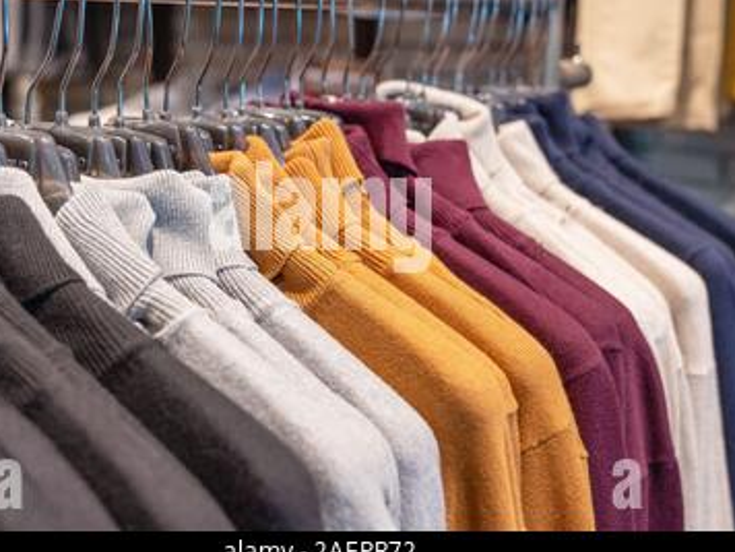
Looking through the camera, the yellow sweater seen at (484, 333) is about 139 cm away.
Looking through the camera, the light gray sweater seen at (283, 323) is about 131 cm away.
Looking through the camera, the hanging garment seen at (694, 257) is about 176 cm away.
